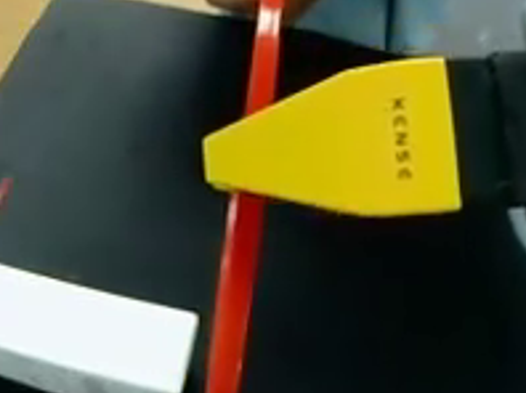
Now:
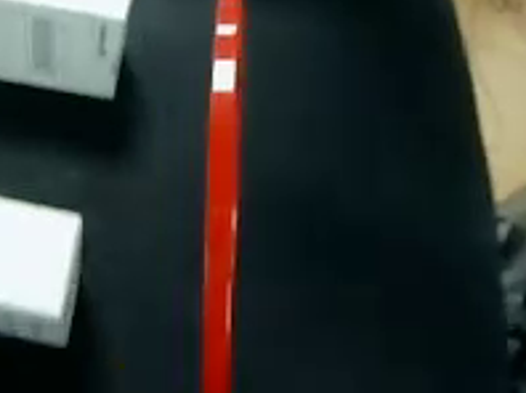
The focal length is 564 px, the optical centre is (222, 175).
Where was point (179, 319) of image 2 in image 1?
out of view
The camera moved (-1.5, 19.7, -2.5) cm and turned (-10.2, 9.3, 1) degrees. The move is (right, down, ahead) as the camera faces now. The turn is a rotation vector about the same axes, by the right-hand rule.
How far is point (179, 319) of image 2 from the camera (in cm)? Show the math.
Match in image 1: out of view, so can't triangulate
Estimated depth ~ 41.4 cm
